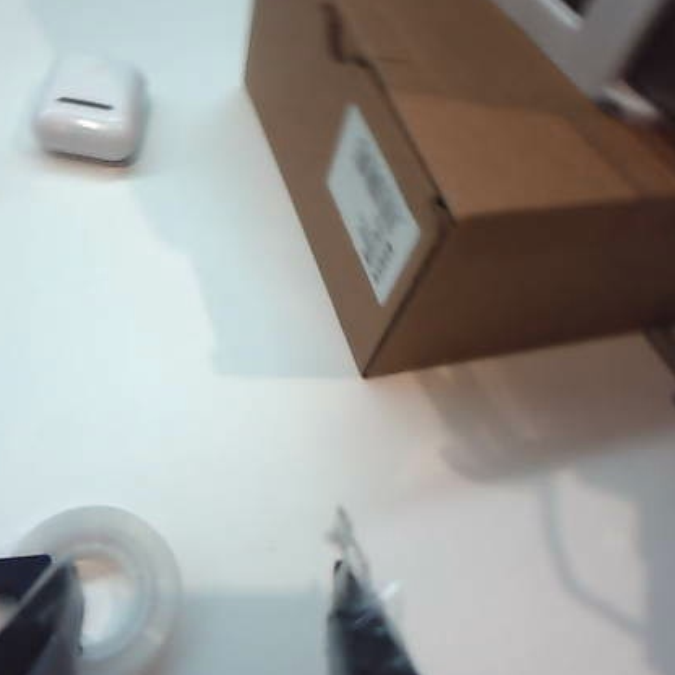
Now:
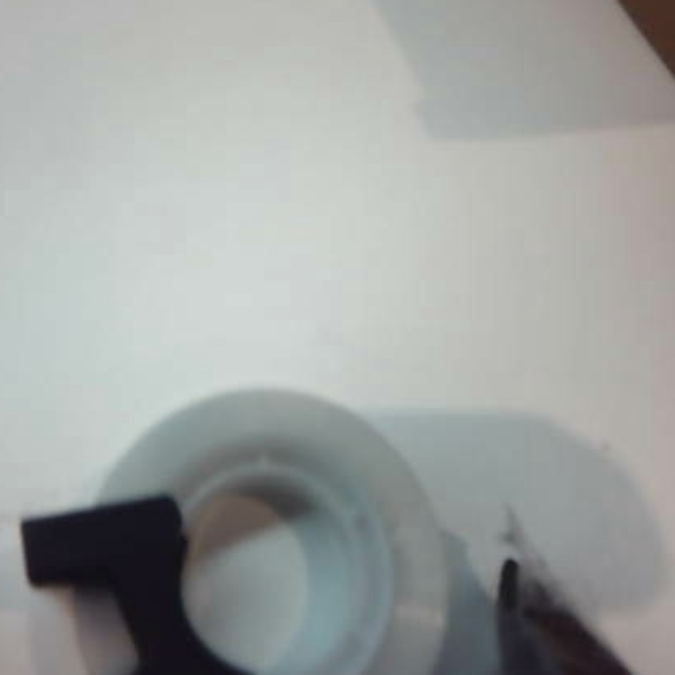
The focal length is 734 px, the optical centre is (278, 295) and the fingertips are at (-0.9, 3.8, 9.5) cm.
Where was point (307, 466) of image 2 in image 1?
[118, 547]
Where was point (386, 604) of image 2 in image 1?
[143, 615]
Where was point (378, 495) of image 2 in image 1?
[152, 565]
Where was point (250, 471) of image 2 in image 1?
[89, 547]
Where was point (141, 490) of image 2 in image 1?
[34, 552]
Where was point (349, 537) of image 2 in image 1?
[133, 584]
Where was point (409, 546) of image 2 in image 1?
[161, 589]
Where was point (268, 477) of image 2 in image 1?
[99, 551]
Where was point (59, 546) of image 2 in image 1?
out of view
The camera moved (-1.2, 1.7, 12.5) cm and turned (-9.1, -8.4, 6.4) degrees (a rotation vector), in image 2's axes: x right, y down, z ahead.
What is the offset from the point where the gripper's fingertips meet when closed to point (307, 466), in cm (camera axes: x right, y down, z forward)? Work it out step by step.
Match in image 1: (118, 547)
Lens distortion: small
With the camera's turn undone = (118, 547) rotated by (9.1, 8.4, -6.4) degrees = (253, 428)
Parallax in x = 253 - 307 = -54 px
Pixels from centre = 253 - 278 = -25 px
Depth = (focal length * move right - pixels from centre * move ahead) / parallax = (734 * (-1.2) - (-25) * 12.5) / (-54) = (-880.8 - (-312.5)) / (-54) = -568.3 / (-54) = 10.5 cm
Right of the camera = (x - centre x) * depth / focal length = (307 - 278) * 10.5 / 734 = 0.4 cm
Down from the camera = (y - centre y) * depth / focal length = (466 - 295) * 10.5 / 734 = 2.4 cm
Offset = (right, down, depth) - fingertips = (0.4, 2.4, 10.5) - (-0.9, 3.8, 9.5) = (1.3, -1.4, 1.0) cm
If I closed now, would that point be between the fingertips? no
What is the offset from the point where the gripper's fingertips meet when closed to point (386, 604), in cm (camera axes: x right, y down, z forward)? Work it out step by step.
Match in image 1: (143, 615)
Lens distortion: small
With the camera's turn undone = (143, 615) rotated by (9.1, 8.4, -6.4) degrees = (284, 487)
Parallax in y = 487 - 604 = -117 px
Pixels from centre = 487 - 295 = 192 px
Depth = (focal length * move down - pixels from centre * move ahead) / parallax = (734 * 1.7 - 192 * 12.5) / (-117) = (1247.8 - 2400) / (-117) = -1152.2 / (-117) = 9.8 cm
Right of the camera = (x - centre x) * depth / focal length = (386 - 278) * 9.8 / 734 = 1.4 cm
Down from the camera = (y - centre y) * depth / focal length = (604 - 295) * 9.8 / 734 = 4.1 cm
Offset = (right, down, depth) - fingertips = (1.4, 4.1, 9.8) - (-0.9, 3.8, 9.5) = (2.3, 0.3, 0.3) cm
If I closed now, would that point be between the fingertips? maybe
